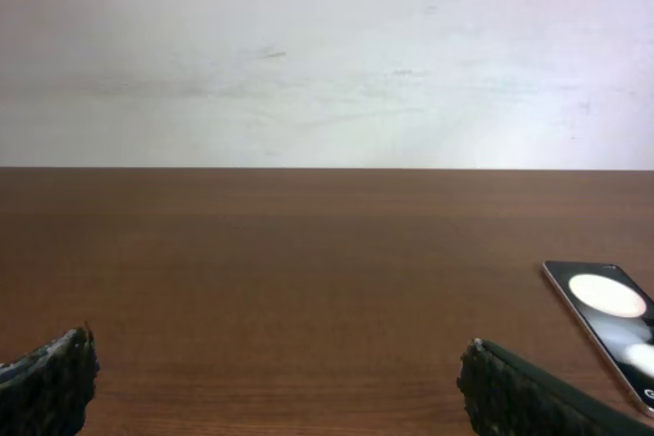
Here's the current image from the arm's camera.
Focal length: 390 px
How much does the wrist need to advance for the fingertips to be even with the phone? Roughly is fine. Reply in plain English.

About 7 inches.

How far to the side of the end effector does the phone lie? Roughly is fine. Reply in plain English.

11 inches to the right, more or less.

